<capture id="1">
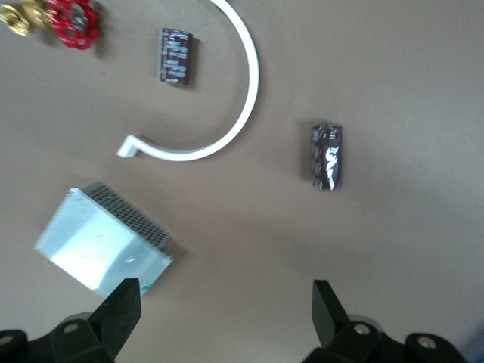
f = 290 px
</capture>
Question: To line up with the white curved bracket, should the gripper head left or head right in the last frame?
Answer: Left

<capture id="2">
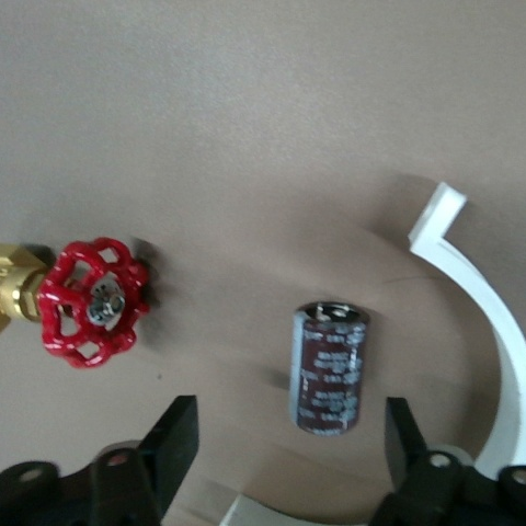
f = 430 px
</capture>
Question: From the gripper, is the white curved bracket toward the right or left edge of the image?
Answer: Right

